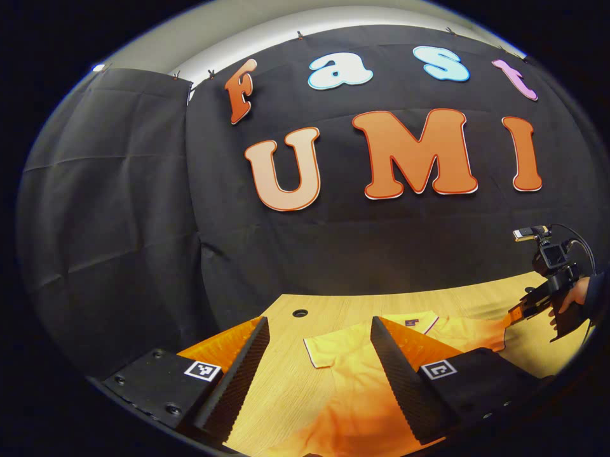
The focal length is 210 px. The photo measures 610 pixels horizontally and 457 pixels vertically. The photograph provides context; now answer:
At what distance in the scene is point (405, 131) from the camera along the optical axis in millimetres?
496

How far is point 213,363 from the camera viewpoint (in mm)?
76

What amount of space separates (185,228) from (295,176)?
20.91 inches

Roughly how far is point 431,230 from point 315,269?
44.9 cm

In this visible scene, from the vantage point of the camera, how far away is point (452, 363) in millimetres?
56

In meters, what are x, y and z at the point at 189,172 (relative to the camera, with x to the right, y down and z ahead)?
(-0.542, -0.294, 0.805)

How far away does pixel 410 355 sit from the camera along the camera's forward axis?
3.20 inches

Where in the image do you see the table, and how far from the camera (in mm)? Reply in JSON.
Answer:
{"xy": [318, 304], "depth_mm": 694}

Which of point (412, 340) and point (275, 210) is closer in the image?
point (412, 340)

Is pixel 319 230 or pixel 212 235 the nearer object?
pixel 319 230

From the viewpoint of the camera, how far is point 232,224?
0.799 m

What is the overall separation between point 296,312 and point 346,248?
0.317 meters

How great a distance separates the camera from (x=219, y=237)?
806 millimetres

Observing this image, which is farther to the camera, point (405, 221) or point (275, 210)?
point (275, 210)

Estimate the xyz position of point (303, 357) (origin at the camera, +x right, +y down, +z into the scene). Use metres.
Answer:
(-0.010, 0.373, 0.420)

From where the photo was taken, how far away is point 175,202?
0.741 m

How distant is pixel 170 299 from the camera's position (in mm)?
625

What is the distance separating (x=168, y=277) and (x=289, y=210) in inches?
22.32
